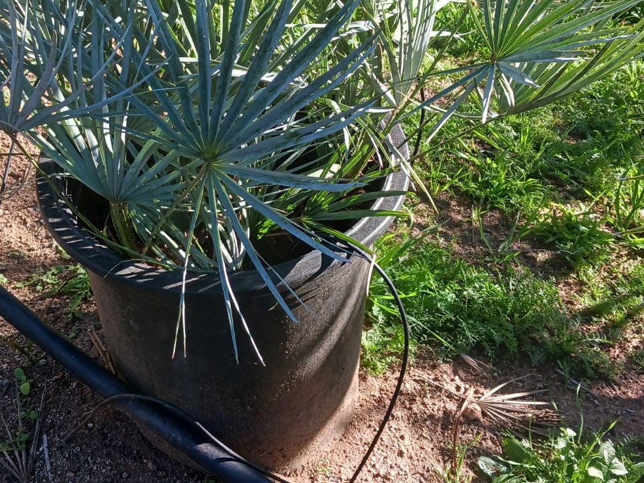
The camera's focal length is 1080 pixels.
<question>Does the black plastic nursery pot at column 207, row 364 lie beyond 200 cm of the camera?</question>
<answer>no</answer>
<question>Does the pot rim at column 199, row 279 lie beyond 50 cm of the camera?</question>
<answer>yes</answer>
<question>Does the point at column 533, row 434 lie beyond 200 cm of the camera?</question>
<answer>no</answer>
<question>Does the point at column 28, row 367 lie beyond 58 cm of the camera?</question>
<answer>yes</answer>
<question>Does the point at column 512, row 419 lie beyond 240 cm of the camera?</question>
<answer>no</answer>
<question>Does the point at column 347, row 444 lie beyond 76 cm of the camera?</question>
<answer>yes</answer>
